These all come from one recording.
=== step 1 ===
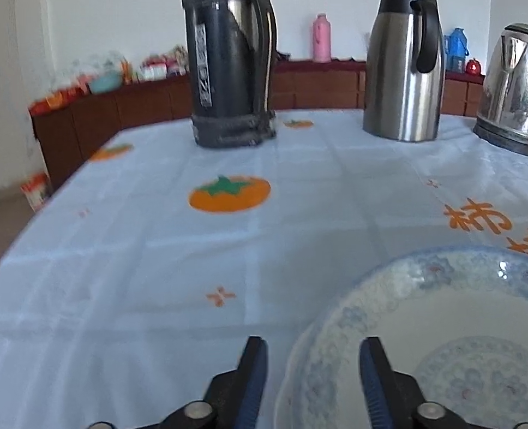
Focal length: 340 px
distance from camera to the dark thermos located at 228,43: 42.3 centimetres
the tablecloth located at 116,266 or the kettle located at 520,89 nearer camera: the tablecloth
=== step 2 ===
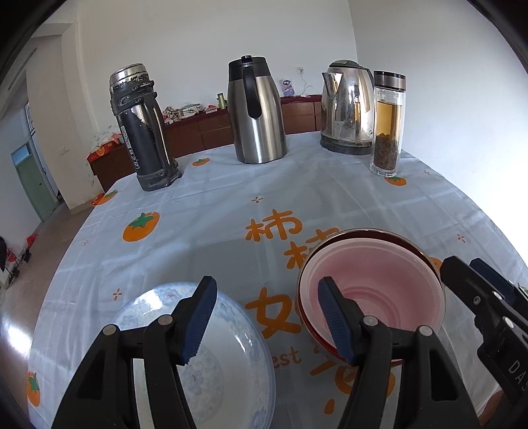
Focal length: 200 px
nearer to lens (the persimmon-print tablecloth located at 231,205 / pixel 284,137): the persimmon-print tablecloth located at 231,205
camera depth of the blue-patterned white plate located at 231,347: 13.8 centimetres
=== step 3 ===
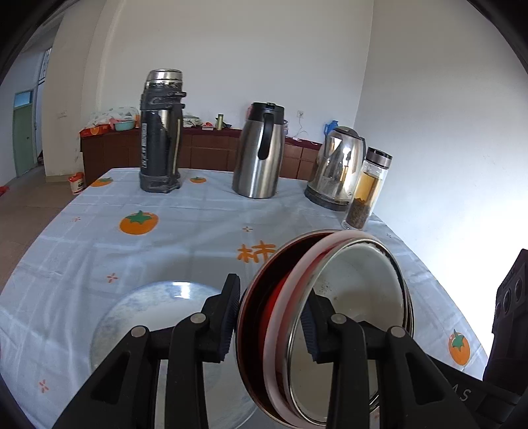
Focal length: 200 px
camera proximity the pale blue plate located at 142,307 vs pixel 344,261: pixel 344,261
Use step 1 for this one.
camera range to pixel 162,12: 214.4 centimetres
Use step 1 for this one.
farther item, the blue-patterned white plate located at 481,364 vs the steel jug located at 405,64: the steel jug
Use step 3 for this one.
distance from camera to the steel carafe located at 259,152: 45.4 centimetres
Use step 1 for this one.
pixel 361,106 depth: 212.0 centimetres
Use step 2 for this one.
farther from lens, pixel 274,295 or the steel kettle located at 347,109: the steel kettle located at 347,109
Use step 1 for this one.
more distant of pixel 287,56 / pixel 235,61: pixel 287,56
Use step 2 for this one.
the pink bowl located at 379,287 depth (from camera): 15.8 centimetres
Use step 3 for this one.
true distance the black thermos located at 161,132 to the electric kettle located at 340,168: 50.1 centimetres
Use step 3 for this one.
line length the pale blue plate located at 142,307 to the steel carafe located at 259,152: 39.8 centimetres
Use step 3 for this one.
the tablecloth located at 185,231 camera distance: 37.1 centimetres
